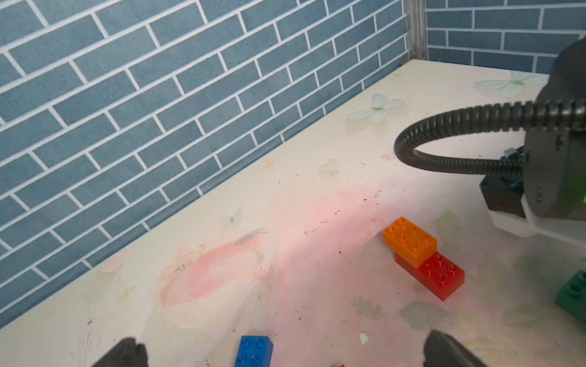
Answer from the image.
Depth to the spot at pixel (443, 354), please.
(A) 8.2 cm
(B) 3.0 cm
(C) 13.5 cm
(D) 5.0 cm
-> (A)
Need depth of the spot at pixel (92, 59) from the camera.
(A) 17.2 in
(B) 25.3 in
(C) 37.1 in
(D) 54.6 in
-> (A)
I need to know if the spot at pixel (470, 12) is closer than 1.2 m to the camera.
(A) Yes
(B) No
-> (A)
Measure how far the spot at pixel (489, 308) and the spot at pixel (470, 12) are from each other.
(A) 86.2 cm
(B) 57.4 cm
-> (B)
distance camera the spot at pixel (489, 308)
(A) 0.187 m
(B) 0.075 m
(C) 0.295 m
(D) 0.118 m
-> (C)
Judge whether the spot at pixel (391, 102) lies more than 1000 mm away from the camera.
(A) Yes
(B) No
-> (B)
